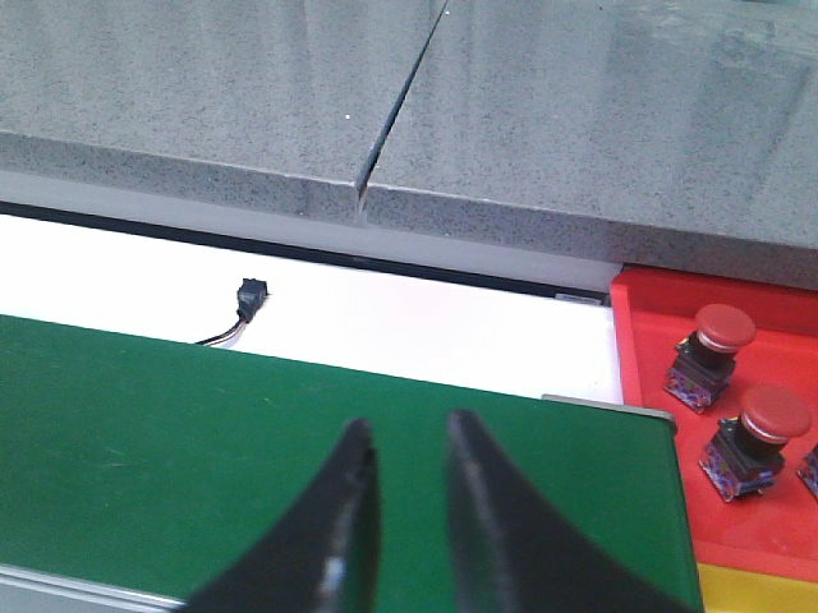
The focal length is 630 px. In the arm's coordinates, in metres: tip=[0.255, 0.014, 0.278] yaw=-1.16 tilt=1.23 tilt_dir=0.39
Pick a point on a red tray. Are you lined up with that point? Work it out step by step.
Red tray: at (764, 533)
Going straight down, the gripper lands: below the image
Offset right in the image ≈ 0.227 m
Offset up in the image ≈ 0.136 m
Image right, in the arm's axes = (cos(yaw), sin(yaw)) = (cos(-1.16), sin(-1.16)) = (0.399, -0.917)
Image up, in the arm's axes = (-sin(yaw), cos(yaw)) = (0.917, 0.399)
Move = offset right × image right + offset up × image up = 0.227 × (0.399, -0.917) + 0.136 × (0.917, 0.399) = (0.215, -0.154) m
New position = tip + move = (0.255, 0.014) + (0.215, -0.154) = (0.470, -0.140) m
Distance to move = √(0.215² + (-0.154)²) = 0.264 m
Lined up (within 0.02 m)? 0.264 ≥ 0.02, so no
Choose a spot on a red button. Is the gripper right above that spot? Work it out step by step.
Red button: at (725, 325)
Going straight down, the gripper lands: below the image
Offset right in the image ≈ 0.215 m
Offset up in the image ≈ 0.239 m
Image right, in the arm's axes = (cos(yaw), sin(yaw)) = (cos(-1.16), sin(-1.16)) = (0.399, -0.917)
Image up, in the arm's axes = (-sin(yaw), cos(yaw)) = (0.917, 0.399)
Move = offset right × image right + offset up × image up = 0.215 × (0.399, -0.917) + 0.239 × (0.917, 0.399) = (0.305, -0.102) m
New position = tip + move = (0.255, 0.014) + (0.305, -0.102) = (0.560, -0.088) m
Distance to move = √(0.305² + (-0.102)²) = 0.322 m
Lined up (within 0.02 m)? 0.322 ≥ 0.02, so no
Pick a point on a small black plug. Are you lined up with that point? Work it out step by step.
Small black plug: at (253, 290)
Going straight down, the gripper lands: below the image
Offset right in the image ≈ -0.119 m
Offset up in the image ≈ 0.330 m
Image right, in the arm's axes = (cos(yaw), sin(yaw)) = (cos(-1.16), sin(-1.16)) = (0.399, -0.917)
Image up, in the arm's axes = (-sin(yaw), cos(yaw)) = (0.917, 0.399)
Move = offset right × image right + offset up × image up = -0.119 × (0.399, -0.917) + 0.330 × (0.917, 0.399) = (0.255, 0.241) m
New position = tip + move = (0.255, 0.014) + (0.255, 0.241) = (0.510, 0.255) m
Distance to move = √(0.255² + 0.241²) = 0.351 m
Lined up (within 0.02 m)? 0.351 ≥ 0.02, so no
